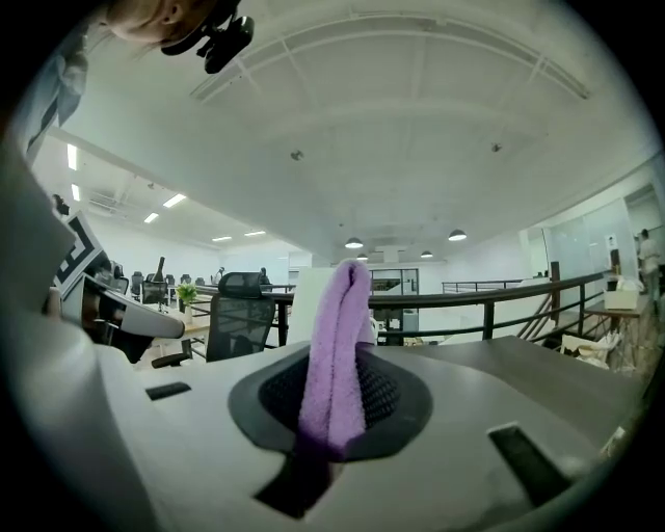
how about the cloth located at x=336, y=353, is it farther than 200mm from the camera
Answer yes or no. no
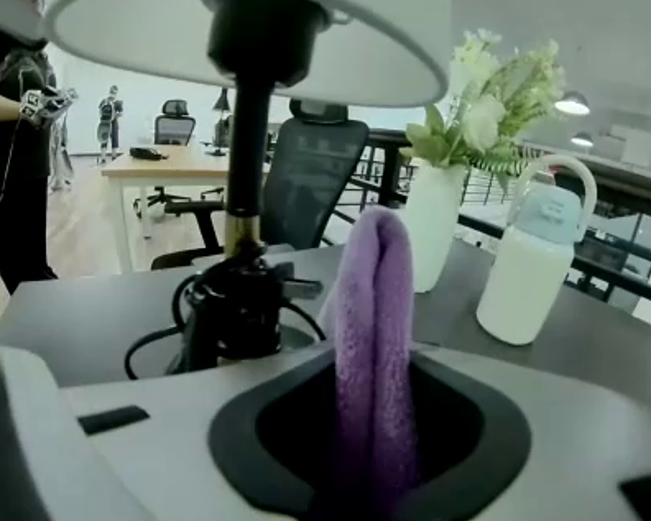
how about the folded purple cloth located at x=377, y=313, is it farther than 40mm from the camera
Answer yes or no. yes
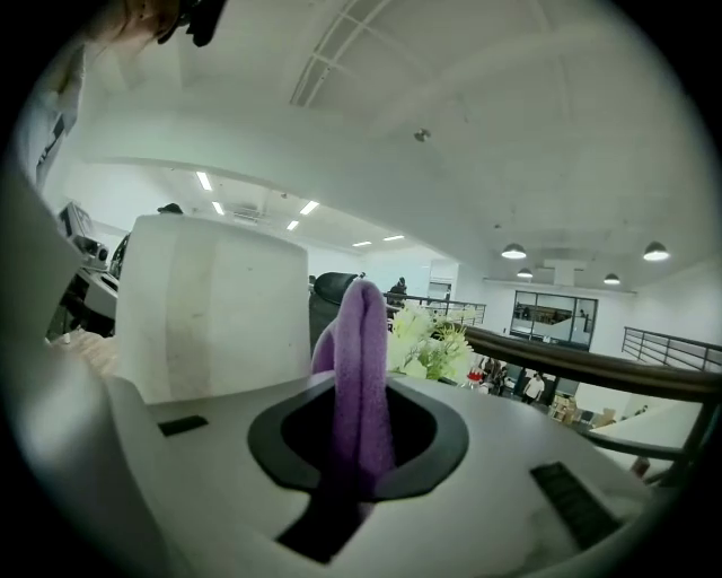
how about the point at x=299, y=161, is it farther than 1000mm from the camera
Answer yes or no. yes
